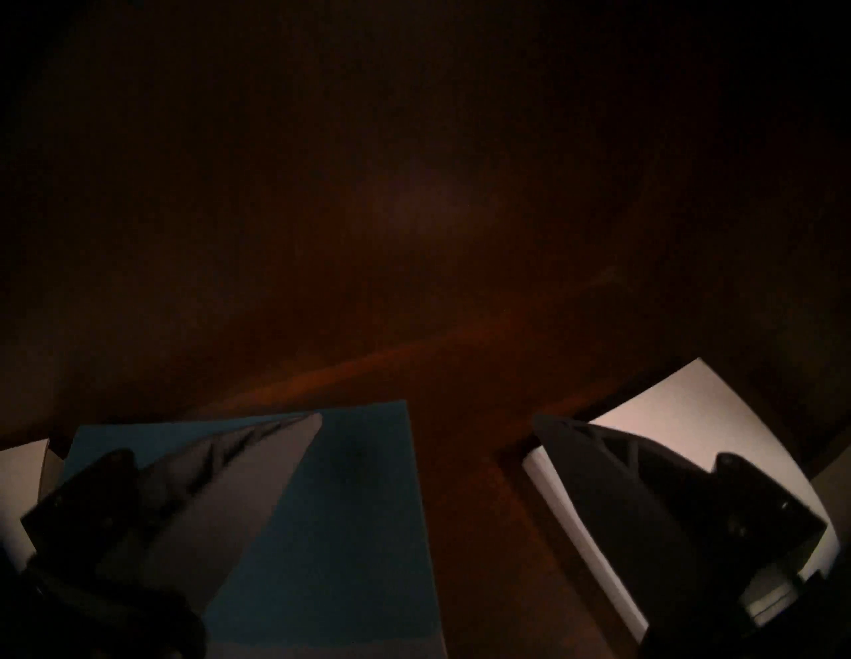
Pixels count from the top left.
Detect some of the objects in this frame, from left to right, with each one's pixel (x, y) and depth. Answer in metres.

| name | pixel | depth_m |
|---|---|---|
| blue book | [340, 566] | 0.141 |
| white book | [692, 412] | 0.216 |

